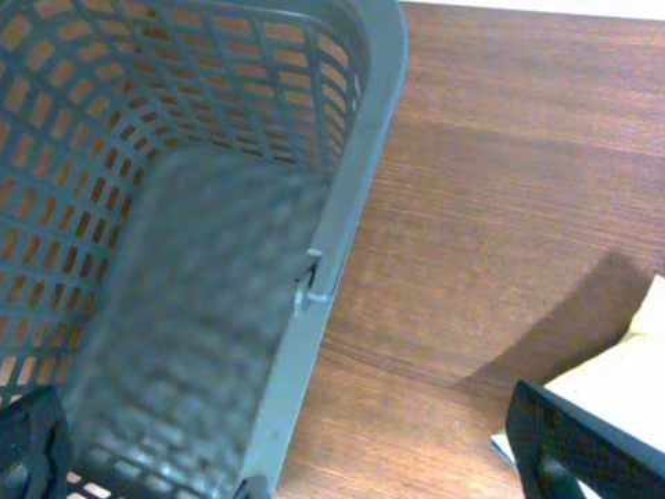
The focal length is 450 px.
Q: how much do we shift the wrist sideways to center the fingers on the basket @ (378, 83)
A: 4.3 centimetres right
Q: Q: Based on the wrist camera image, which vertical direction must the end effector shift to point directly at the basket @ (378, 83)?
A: up
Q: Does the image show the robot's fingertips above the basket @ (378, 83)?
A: no
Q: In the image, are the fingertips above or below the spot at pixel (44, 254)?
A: below
